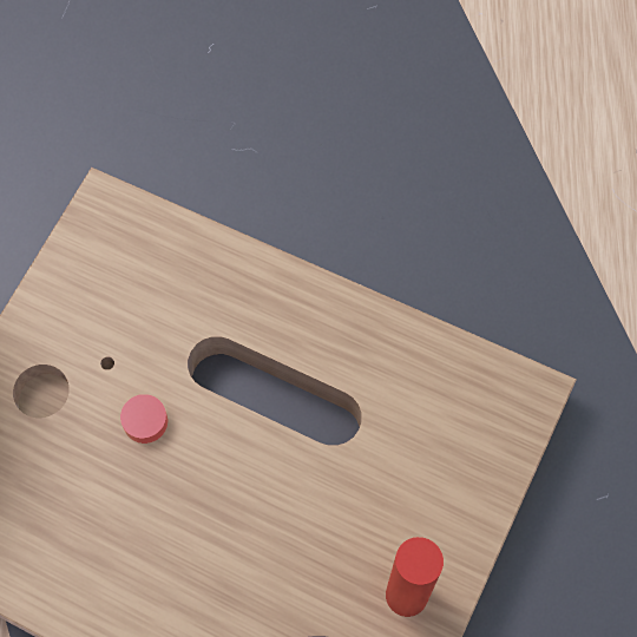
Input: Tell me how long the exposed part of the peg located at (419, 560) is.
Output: approximately 0.05 metres
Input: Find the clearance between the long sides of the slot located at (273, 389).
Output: approximately 0.02 metres
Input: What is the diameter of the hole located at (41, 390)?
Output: approximately 0.02 metres
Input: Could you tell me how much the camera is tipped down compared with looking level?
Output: approximately 68°
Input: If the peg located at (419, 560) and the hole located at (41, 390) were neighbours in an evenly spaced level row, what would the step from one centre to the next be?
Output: approximately 0.15 metres
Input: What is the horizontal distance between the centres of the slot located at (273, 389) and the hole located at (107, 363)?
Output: approximately 0.06 metres
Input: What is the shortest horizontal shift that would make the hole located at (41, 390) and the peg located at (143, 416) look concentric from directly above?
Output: approximately 0.04 metres
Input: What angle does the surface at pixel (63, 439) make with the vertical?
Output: approximately 90°
